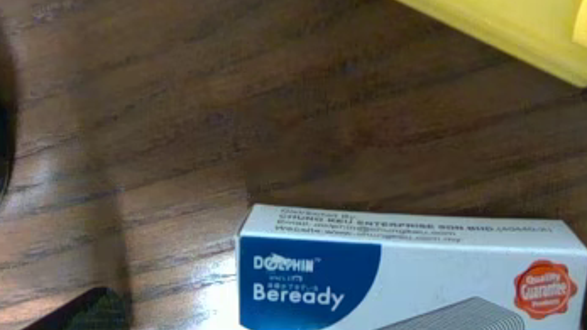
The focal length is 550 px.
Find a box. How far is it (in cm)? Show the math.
Pixel: (410, 312)
Edges: (239, 305), (578, 324)
Size in the image = √((578 - 239)² + (324 - 305)²) = 340 px
True size ≈ 5.0 cm
Distance from the camera = focal length · true size / size in the image = 550 · 5.0 / 340 = 8.1 cm
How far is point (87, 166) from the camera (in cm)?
9.4
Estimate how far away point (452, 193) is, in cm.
9.3
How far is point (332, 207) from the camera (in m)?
0.094
